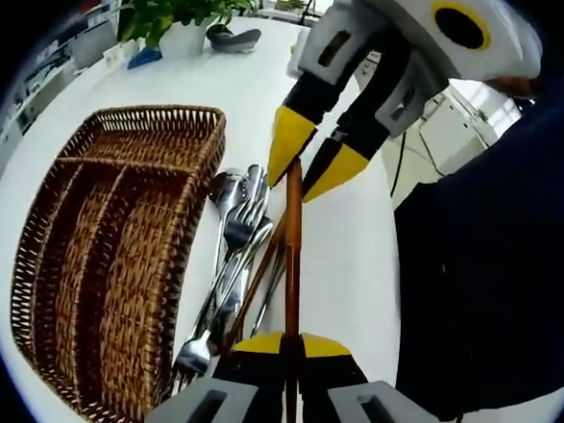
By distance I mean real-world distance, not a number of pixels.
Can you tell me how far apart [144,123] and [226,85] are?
0.19 m

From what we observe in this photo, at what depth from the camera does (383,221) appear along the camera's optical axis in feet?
0.83

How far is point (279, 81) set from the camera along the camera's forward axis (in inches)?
15.24

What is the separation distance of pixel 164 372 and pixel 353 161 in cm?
20.9

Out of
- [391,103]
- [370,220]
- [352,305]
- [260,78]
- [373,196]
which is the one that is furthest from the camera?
[260,78]

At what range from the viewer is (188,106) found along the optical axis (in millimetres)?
211

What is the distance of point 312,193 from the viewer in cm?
12.7

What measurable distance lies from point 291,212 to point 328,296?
11.7cm

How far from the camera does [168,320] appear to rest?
126mm

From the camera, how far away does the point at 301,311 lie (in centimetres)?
17.3

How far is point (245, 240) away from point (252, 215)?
0.03 metres

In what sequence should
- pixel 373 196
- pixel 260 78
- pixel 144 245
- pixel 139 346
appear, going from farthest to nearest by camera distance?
pixel 260 78 > pixel 373 196 > pixel 144 245 > pixel 139 346

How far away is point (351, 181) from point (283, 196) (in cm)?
10.6

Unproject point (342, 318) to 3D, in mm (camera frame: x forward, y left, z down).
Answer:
(177, -60, 107)

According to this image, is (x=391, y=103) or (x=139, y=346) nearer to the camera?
(x=391, y=103)

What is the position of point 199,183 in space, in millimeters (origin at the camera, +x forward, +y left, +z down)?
(177, 77, -28)

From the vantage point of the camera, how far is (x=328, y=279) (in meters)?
0.20

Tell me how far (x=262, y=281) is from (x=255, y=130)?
213 mm

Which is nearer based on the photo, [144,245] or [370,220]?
[144,245]

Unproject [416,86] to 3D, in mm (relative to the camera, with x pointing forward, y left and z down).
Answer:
(86, -79, -80)

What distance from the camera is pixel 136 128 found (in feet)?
0.75

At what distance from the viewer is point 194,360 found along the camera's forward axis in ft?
0.39

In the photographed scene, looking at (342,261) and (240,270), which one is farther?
(342,261)
